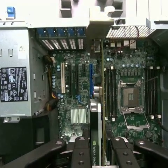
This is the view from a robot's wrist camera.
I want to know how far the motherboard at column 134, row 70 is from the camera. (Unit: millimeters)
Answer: roughly 404 mm
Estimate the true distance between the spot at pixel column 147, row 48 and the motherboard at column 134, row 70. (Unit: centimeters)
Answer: roughly 7.8 cm
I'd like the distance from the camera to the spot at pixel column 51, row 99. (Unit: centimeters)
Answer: roughly 34.6 cm
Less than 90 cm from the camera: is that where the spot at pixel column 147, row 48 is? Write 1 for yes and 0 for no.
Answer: 1
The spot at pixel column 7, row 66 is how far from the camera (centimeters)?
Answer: roughly 25.8 cm
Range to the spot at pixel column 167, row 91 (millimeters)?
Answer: roughly 373 mm
